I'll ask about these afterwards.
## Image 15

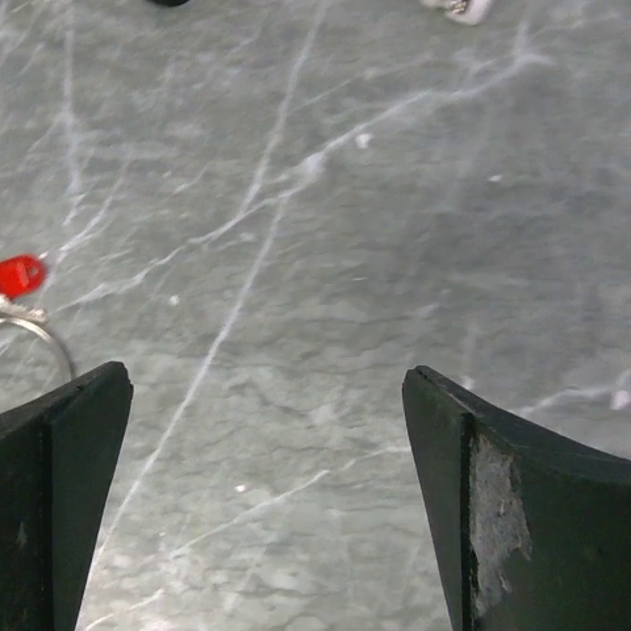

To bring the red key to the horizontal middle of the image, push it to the right.
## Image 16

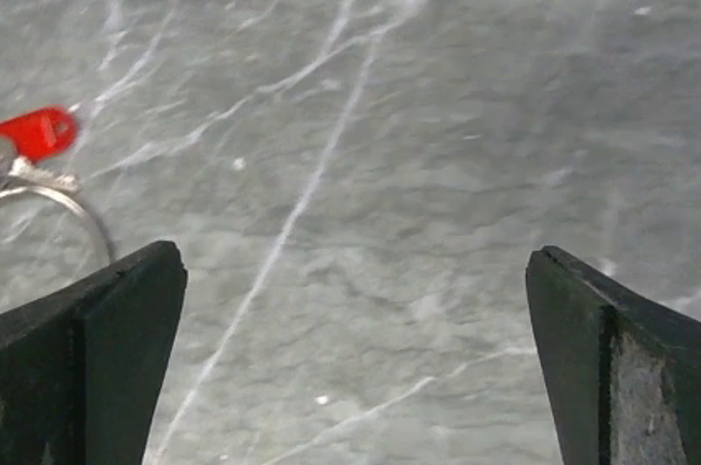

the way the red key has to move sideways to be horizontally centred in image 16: right.
